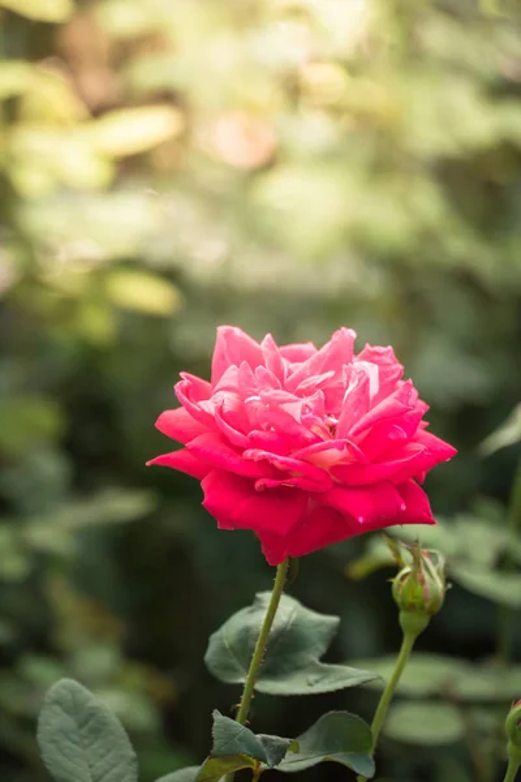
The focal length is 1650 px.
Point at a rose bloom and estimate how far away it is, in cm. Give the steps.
Location: (302, 441)
Opposite edges: (162, 415), (451, 456)
Size in pixels = √((451 − 162)² + (456 − 415)²) = 292 px
Physical size ≈ 7.9 cm
Depth = focal length × physical size ÷ size in pixels = 1650 × 7.9 ÷ 292 = 44.6 cm
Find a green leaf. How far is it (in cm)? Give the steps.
Location: (281, 651)
Opposite edges: (210, 637), (375, 675)
Size in pixels = √((375 − 210)² + (675 − 637)²) = 169 px
Physical size ≈ 5.0 cm
Depth = focal length × physical size ÷ size in pixels = 1650 × 5.0 ÷ 169 = 48.8 cm
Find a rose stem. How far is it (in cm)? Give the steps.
Location: (262, 648)
Opposite edges: (225, 781), (285, 559)
Size in pixels = √((285 − 225)² + (781 − 559)²) = 230 px
Physical size ≈ 6.2 cm
Depth = focal length × physical size ÷ size in pixels = 1650 × 6.2 ÷ 230 = 44.5 cm
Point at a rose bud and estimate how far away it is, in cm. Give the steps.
Location: (421, 585)
Opposite edges: (404, 628), (429, 551)
Size in pixels = √((429 − 404)² + (628 − 551)²) = 81 px
Physical size ≈ 2.3 cm
Depth = focal length × physical size ÷ size in pixels = 1650 × 2.3 ÷ 81 = 46.9 cm
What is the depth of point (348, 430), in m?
0.453
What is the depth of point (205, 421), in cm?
45.3
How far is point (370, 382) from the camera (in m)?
0.462
